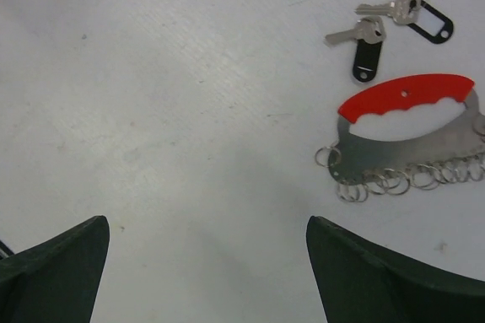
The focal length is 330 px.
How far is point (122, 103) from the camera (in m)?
0.320
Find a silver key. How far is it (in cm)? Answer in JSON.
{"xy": [401, 9], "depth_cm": 28.6}
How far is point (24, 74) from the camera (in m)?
0.324
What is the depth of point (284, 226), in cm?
32.5
